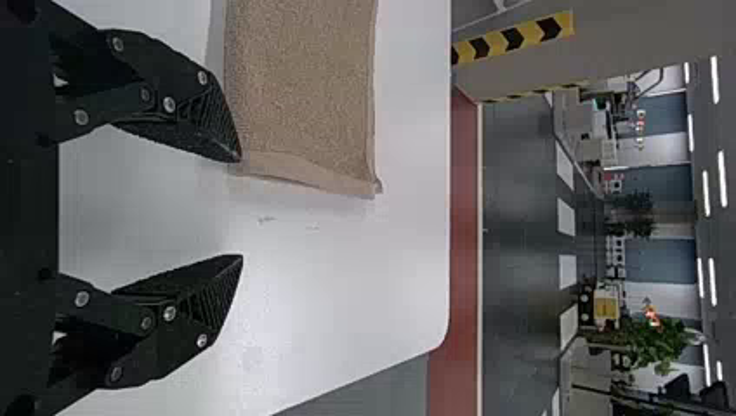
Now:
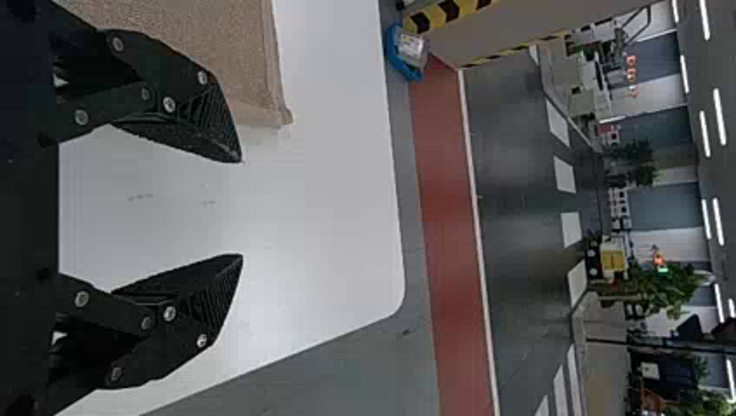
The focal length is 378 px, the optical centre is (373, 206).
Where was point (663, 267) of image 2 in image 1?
[655, 321]
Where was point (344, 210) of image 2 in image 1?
[410, 243]
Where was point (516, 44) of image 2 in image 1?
[538, 87]
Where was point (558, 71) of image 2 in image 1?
[569, 116]
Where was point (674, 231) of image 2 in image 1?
[668, 286]
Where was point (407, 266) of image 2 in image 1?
hidden
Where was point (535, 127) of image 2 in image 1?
[543, 167]
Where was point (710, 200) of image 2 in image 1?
[706, 259]
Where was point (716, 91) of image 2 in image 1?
[720, 153]
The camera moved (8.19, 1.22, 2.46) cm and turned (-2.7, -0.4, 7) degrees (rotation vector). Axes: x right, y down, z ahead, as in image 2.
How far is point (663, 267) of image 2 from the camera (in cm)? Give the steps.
Match in image 1: (655, 321)
Lens distortion: small
With the camera's turn undone = (655, 321) rotated by (2.7, 0.4, -7) degrees = (667, 267)
Parallax in x = 667 - 663 = 4 px, too small to triangulate
Depth ≈ 734.1 cm
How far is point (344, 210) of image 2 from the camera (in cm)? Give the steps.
Match in image 1: (410, 243)
Lens distortion: small
With the camera's turn undone = (410, 243) rotated by (2.7, 0.4, -7) degrees = (416, 220)
Parallax in x = 416 - 344 = 72 px
Pixels from centre = 416 - 373 = 43 px
Depth = (focal length × move right - pixels from centre × move ahead) / parallax = (378 × 8.19 - 43 × 2.46) / 72 = (3095.82 - 105.78) / 72 = 2990.04 / 72 = 41.5 cm
